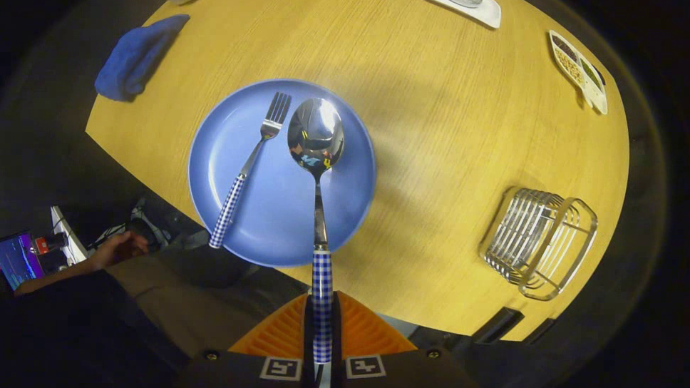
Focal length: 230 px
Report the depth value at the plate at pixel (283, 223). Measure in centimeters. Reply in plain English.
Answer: The estimated depth of the plate at pixel (283, 223) from the camera is 24.5 cm.
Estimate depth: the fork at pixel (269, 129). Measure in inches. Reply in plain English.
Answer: The fork at pixel (269, 129) has a depth from the camera of 8.9 in.
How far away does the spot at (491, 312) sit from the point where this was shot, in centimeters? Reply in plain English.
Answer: The range from the camera to the spot at (491, 312) is 24.5 cm.
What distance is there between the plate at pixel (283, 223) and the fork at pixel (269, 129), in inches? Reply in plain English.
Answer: The straight-line distance between the plate at pixel (283, 223) and the fork at pixel (269, 129) is 4.6 in.
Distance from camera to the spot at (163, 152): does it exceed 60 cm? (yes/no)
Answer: No.
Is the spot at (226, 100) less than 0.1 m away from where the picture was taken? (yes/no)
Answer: No.
